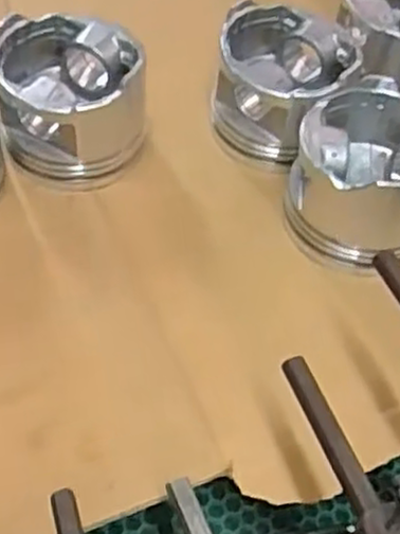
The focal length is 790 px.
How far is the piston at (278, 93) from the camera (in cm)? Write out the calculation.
Opposite edges: (286, 6), (286, 165)
Real span ~ 12.1 cm
Span in the image = 165 - 6 = 159 px
Depth = focal length * real span / span in the image = 790 * 12.1 / 159 = 60.1 cm
